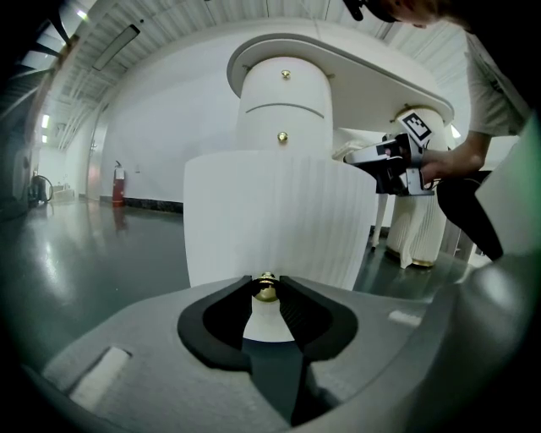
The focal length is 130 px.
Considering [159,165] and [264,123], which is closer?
[264,123]

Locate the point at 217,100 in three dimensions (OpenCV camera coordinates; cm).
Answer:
(-41.9, -91.2, 76.9)

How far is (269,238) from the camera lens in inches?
4.26

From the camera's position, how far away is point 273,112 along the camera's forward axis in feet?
1.000

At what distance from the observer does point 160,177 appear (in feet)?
2.931

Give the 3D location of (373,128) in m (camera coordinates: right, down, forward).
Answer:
(0.660, -0.553, 0.596)

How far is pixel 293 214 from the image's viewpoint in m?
0.108

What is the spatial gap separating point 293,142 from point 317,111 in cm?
14.3

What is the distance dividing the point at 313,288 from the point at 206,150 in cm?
105.2

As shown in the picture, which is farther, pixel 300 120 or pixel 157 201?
pixel 157 201

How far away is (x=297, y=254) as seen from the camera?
0.366ft

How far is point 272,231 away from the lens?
0.108 meters

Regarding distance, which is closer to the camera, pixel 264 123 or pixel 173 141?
pixel 264 123

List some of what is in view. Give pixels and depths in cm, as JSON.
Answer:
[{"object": "small brass drawer knob", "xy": [266, 290], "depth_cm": 9.8}]

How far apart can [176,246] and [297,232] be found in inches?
20.06

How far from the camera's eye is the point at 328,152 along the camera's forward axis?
0.375 metres

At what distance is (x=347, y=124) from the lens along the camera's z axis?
64.6 cm

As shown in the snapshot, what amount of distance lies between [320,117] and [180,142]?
3.511ft
